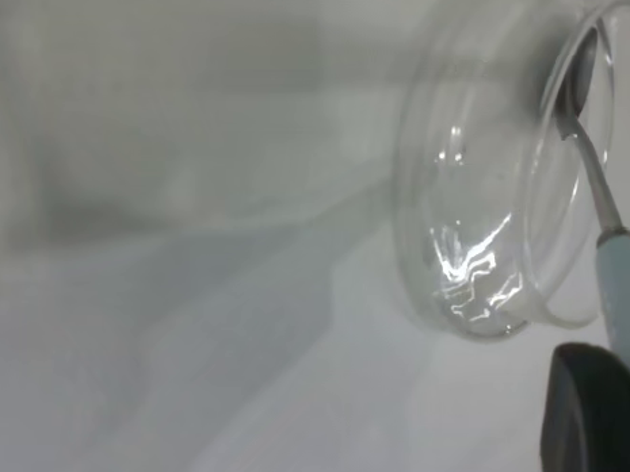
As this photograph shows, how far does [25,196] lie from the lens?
112 mm

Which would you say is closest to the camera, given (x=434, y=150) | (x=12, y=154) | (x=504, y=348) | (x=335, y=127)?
(x=12, y=154)

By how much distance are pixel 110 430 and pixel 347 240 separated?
60 mm

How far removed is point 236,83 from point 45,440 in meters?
0.06

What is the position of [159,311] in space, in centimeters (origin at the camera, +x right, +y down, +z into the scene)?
(-2.5, 1.2, 13.5)

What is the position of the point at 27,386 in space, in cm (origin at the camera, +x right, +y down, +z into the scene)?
(-4.1, 2.1, 12.0)

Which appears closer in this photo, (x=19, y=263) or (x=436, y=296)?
(x=19, y=263)

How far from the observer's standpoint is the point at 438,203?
0.19 metres

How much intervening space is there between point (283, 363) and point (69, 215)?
0.06 metres

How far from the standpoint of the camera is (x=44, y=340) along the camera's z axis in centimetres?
12.0

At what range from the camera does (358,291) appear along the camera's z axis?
0.17 m

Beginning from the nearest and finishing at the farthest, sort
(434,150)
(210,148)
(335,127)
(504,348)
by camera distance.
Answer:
(210,148)
(335,127)
(434,150)
(504,348)

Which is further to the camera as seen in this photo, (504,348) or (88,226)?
(504,348)

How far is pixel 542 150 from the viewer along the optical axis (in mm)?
219

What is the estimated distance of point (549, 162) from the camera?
0.735ft

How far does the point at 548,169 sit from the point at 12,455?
15.6cm

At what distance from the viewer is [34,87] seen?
0.358ft

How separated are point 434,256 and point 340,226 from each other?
0.124 ft

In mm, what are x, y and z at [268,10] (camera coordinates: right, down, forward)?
(-8, -37, 136)

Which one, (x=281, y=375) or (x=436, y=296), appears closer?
(x=281, y=375)

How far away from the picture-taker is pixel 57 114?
0.369ft

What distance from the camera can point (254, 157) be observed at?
0.465 ft

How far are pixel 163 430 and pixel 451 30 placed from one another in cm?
10.1
